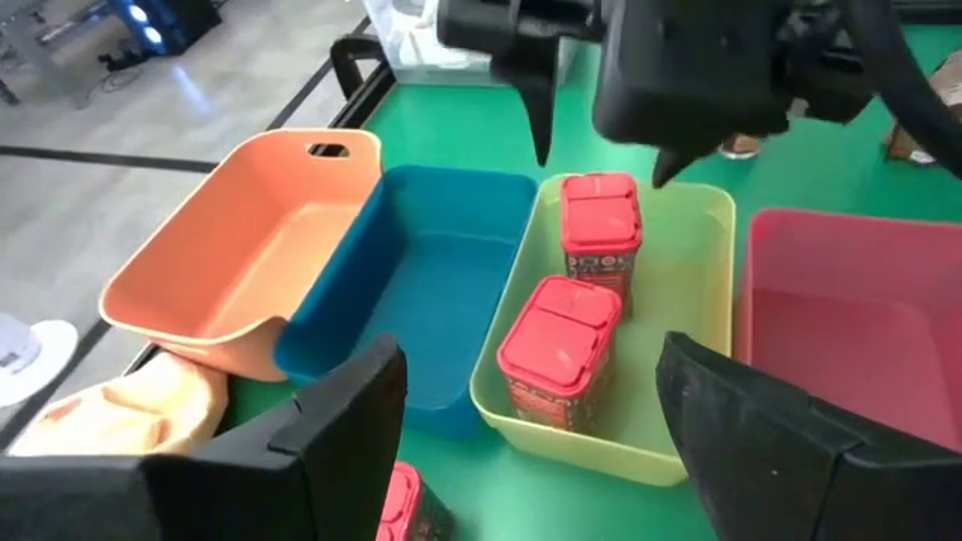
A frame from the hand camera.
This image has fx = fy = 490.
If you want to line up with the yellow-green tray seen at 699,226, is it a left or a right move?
Right
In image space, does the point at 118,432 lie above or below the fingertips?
Below
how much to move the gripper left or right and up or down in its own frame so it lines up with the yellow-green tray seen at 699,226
Right 0.146 m, then down 0.032 m
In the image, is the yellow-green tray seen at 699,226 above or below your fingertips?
Above
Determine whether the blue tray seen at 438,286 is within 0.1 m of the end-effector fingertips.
Nope
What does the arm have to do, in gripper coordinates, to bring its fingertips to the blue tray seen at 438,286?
Left 0.051 m, then down 0.092 m, then forward 0.283 m
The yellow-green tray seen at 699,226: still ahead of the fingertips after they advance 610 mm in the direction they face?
Nope
